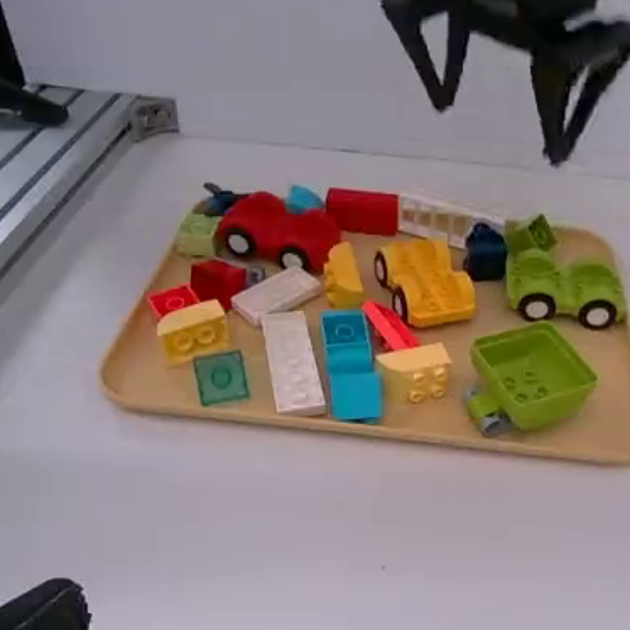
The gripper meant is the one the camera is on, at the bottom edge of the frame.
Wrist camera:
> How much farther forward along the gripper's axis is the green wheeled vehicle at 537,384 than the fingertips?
33.3 centimeters
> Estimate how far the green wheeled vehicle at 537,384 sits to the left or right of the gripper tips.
right by 9.0 centimeters
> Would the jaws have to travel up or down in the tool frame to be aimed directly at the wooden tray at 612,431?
down
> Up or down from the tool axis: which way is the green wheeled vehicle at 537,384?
down
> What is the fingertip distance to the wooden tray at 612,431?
38.7 centimeters
